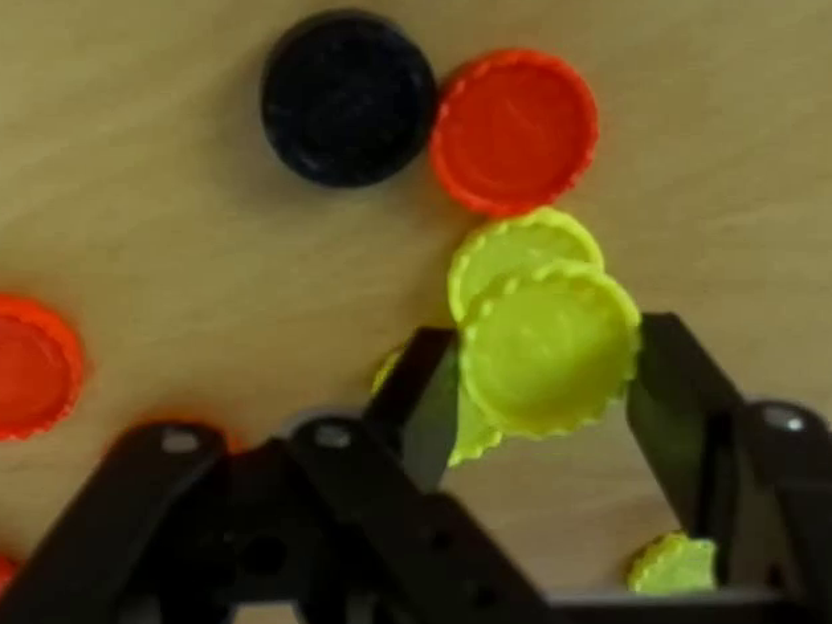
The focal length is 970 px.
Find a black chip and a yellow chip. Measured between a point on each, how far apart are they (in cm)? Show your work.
Black chip: at (346, 77), depth ~ 17.2 cm
Yellow chip: at (535, 240), depth ~ 19.8 cm
Difference in the image plane ~ 4.8 cm
Depth difference = 19.8 - 17.2 = 2.6 cm
Distance = sqrt(difference in the image plane**2 + depth difference**2) = sqrt(4.8**2 + 2.6**2) = 5.5 cm
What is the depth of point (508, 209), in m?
0.192
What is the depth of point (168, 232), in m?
0.190
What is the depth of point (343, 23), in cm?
16.7
